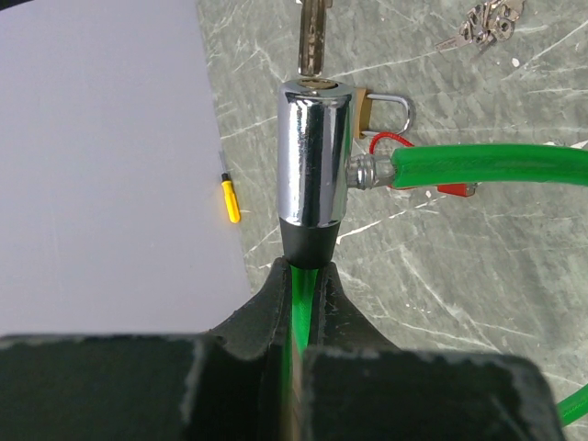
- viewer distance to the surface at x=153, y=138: 74.7 cm.
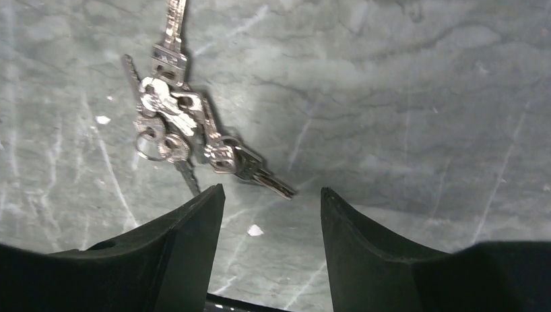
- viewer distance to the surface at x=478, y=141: 12.2 cm.
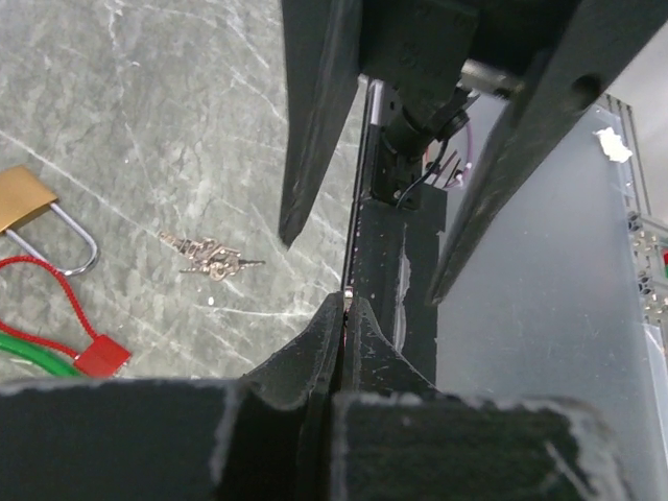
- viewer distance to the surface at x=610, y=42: 10.3 cm.
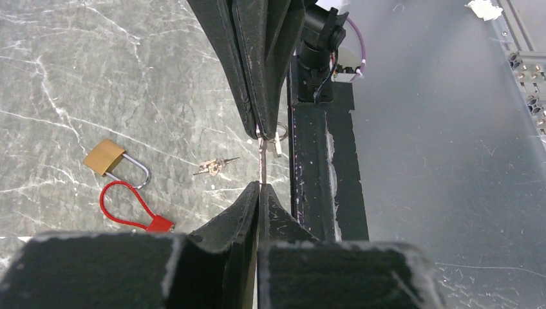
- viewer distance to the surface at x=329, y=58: 56.9 cm.
